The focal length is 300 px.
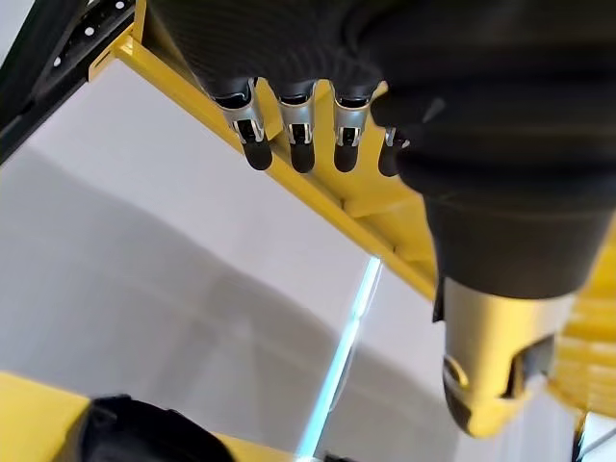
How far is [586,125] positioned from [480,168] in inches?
0.63

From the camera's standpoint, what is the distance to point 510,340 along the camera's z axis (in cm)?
7.4

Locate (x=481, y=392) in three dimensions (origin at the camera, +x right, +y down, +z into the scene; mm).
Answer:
(47, 41, 86)

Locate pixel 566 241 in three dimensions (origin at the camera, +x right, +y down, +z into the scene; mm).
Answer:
(50, -1, 60)

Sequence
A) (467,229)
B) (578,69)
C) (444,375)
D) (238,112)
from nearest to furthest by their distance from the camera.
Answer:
(578,69) → (467,229) → (444,375) → (238,112)

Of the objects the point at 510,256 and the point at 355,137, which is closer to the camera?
the point at 510,256

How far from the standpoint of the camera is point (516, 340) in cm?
7.4

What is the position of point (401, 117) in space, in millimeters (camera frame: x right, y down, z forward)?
(18, -27, 63)

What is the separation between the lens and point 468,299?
75 millimetres

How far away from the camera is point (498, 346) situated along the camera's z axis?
76mm

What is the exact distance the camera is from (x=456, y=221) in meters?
0.07

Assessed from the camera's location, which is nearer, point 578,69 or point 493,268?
point 578,69

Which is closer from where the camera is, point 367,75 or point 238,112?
point 367,75

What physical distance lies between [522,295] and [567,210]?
22mm

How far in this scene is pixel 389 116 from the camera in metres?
0.07

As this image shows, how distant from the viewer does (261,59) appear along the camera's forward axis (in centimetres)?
7.6

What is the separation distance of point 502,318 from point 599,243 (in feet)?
0.08

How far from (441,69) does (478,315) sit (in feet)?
0.18

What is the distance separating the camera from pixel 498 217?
2.40 inches

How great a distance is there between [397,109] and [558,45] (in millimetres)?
26

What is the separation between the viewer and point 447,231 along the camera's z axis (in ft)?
0.23

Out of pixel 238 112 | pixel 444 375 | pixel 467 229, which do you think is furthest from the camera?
pixel 238 112
